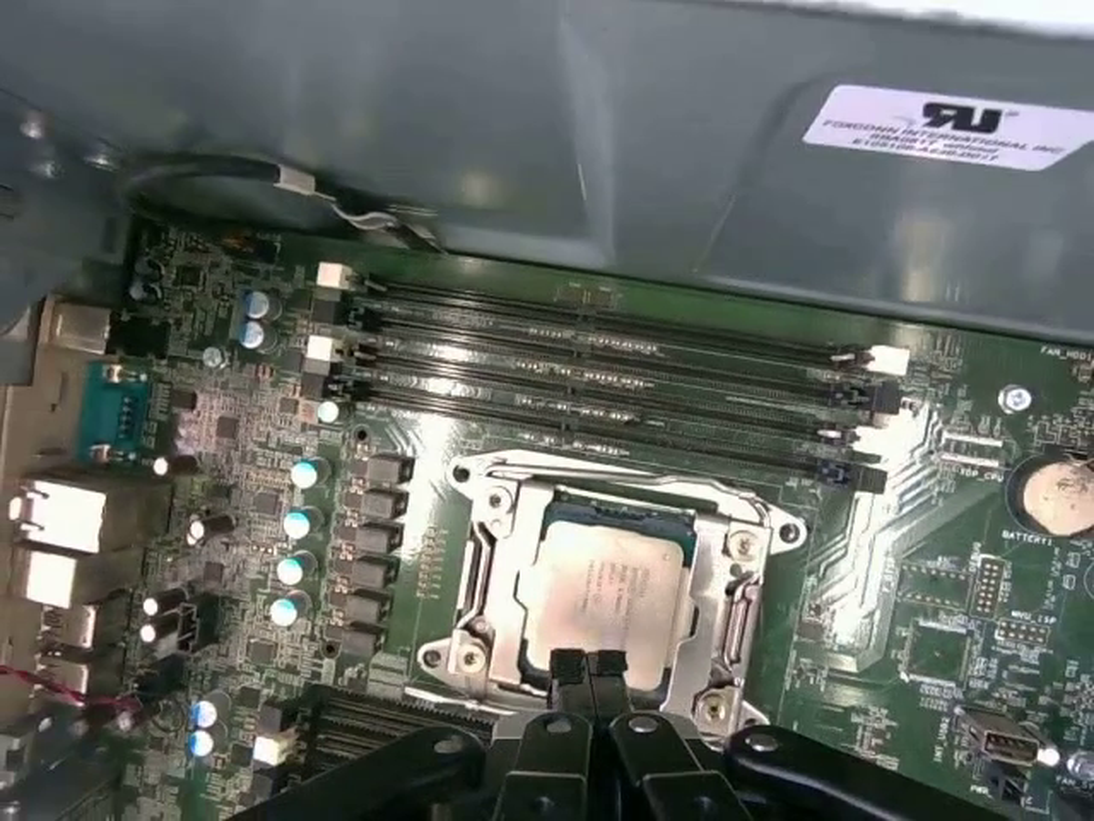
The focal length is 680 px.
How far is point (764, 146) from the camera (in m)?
0.094
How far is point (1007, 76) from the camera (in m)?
0.067
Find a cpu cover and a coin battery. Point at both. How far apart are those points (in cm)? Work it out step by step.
Cpu cover: at (488, 548), depth ≈ 19.4 cm
Coin battery: at (1060, 496), depth ≈ 17.6 cm
Difference in the image plane ≈ 15.2 cm
Depth difference = 19.4 − 17.6 = 1.8 cm
Straight-line distance = √(difference in the image plane² + depth difference²) = √(15.2² + 1.8²) = 15.3 cm
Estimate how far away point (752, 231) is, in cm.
13.6
